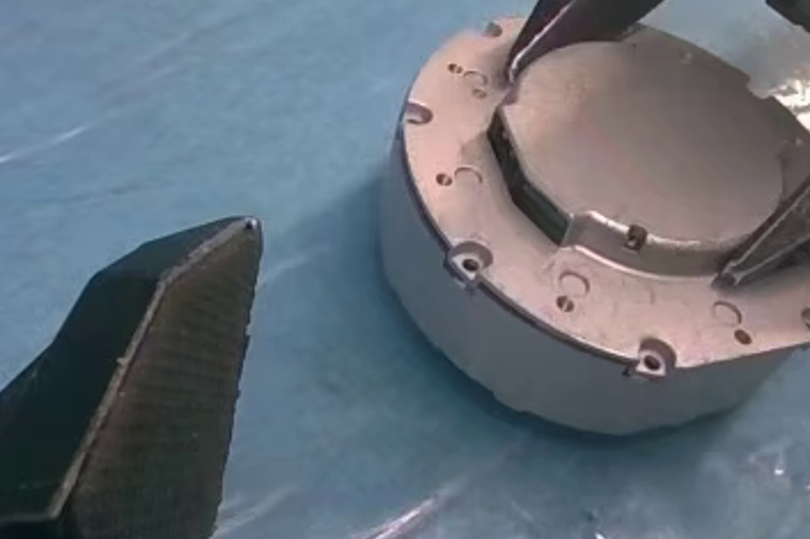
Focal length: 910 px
<question>width of the lid located at (650,147) in inches? Tell me briefly.</question>
<answer>Something like 2.2 inches.</answer>
<question>What depth would a depth sensor at the camera report for the lid located at (650,147) in inches? Tell me briefly.</question>
<answer>It's about 7.0 inches away.</answer>
